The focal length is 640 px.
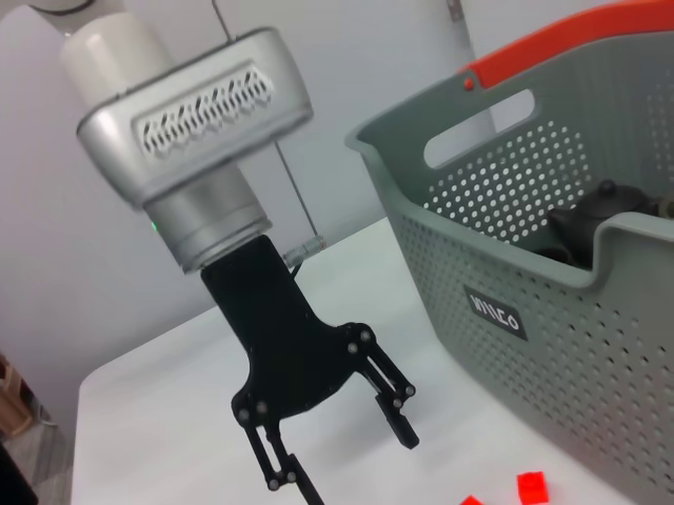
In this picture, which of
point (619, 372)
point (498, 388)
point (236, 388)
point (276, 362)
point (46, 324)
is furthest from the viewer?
point (46, 324)

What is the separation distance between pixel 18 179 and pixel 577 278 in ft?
2.018

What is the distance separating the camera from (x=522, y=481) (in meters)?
0.374

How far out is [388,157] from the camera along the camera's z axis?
19.39 inches

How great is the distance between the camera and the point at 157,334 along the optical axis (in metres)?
0.790

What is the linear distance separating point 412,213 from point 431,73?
0.452 meters

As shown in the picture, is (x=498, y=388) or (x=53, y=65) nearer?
(x=498, y=388)

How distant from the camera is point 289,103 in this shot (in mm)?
317

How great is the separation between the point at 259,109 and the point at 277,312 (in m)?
0.116

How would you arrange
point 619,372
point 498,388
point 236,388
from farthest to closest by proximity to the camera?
1. point 236,388
2. point 498,388
3. point 619,372

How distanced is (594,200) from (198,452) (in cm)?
39.2

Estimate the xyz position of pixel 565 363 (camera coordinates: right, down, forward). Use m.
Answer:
(0.111, 0.054, 0.322)

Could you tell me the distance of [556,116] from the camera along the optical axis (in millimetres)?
537

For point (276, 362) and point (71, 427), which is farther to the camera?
point (71, 427)

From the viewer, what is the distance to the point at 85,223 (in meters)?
0.722

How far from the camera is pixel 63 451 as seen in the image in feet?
6.745

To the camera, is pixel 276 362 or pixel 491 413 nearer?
pixel 276 362

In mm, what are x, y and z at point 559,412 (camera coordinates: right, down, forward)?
(121, 88, 360)

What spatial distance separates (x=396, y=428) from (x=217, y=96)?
0.233 meters

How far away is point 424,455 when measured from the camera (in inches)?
17.10

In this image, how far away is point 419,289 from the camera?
1.605 ft

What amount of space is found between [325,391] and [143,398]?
13.27 inches

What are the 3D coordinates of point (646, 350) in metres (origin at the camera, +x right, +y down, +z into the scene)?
(0.123, 0.039, 0.261)
